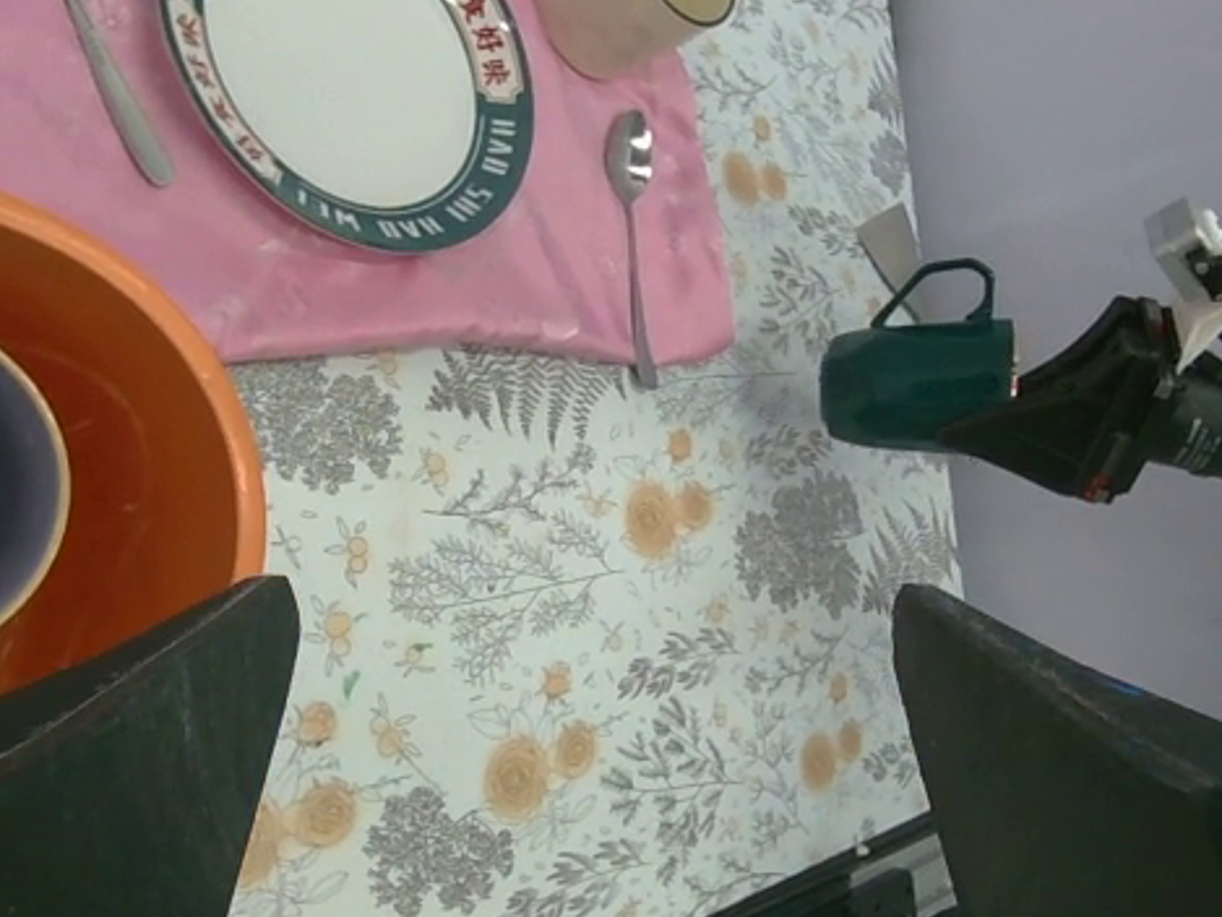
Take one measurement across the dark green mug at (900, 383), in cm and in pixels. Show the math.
Real size ≈ 11.9 cm
Endpoints: (835, 436), (992, 311)
Size in the image = √((992 − 835)² + (436 − 311)²) = 201 px
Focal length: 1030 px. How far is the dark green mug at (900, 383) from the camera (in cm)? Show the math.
Depth = focal length × real size / size in the image = 1030 × 11.9 / 201 = 61.0 cm
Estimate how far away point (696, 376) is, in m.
0.653
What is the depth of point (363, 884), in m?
0.452
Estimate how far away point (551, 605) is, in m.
0.547
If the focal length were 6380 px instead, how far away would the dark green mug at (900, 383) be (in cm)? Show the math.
Depth = focal length × real size / size in the image = 6380 × 11.9 / 201 = 377.7 cm
